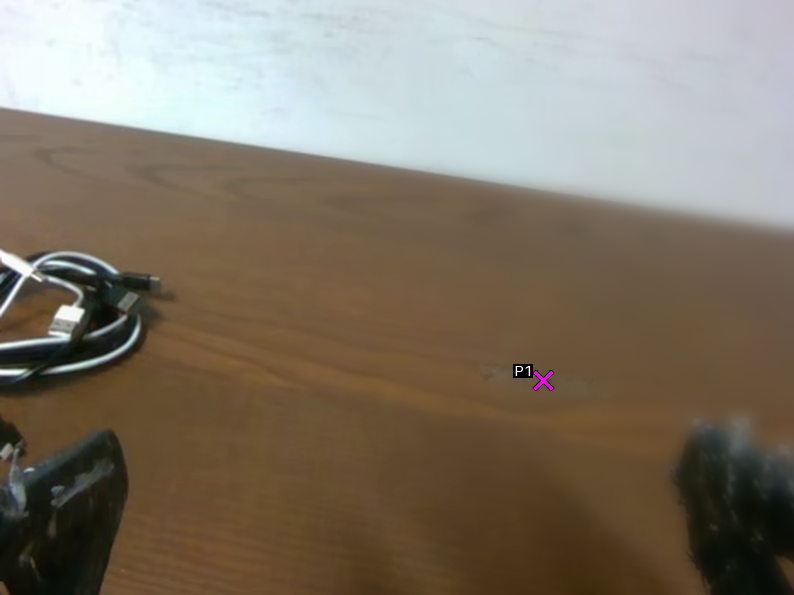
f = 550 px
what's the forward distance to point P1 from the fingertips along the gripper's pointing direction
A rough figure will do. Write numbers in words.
twenty-two centimetres

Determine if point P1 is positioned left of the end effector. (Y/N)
N

